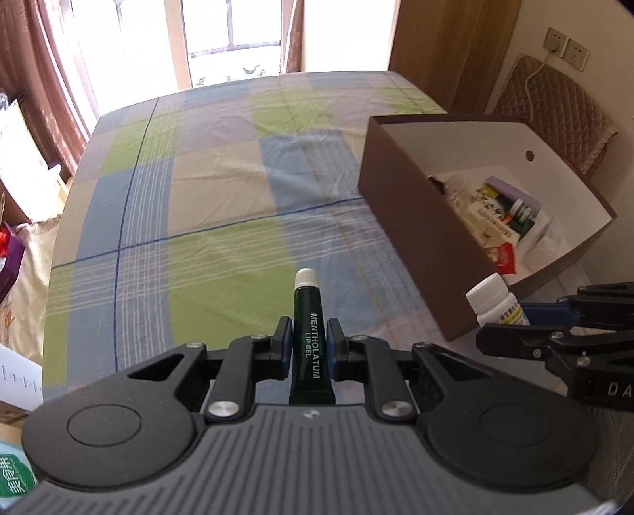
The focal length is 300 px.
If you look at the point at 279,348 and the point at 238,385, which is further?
the point at 279,348

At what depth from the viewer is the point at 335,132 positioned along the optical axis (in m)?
0.495

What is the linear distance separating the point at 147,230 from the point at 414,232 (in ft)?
1.090

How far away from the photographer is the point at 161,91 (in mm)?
1486

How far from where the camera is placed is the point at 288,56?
1290 mm

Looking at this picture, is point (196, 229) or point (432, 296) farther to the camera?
point (196, 229)

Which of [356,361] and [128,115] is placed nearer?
[356,361]

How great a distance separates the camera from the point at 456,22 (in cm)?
60.0

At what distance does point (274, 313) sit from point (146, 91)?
1884 millimetres

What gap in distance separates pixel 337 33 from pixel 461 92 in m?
0.512

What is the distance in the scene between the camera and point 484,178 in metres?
0.451

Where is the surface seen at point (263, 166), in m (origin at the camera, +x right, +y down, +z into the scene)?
(-0.073, -0.133, 0.433)

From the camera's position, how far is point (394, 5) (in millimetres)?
559

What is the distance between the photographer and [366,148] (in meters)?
0.350

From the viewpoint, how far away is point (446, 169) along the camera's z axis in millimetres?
441

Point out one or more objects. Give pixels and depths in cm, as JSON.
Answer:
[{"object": "checked bed", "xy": [205, 190], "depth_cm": 39.7}, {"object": "dark green tube", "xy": [309, 341], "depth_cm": 13.9}]

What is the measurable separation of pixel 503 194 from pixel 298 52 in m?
1.317

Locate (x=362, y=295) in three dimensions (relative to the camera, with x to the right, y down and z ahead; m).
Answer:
(0.056, 0.046, 0.318)
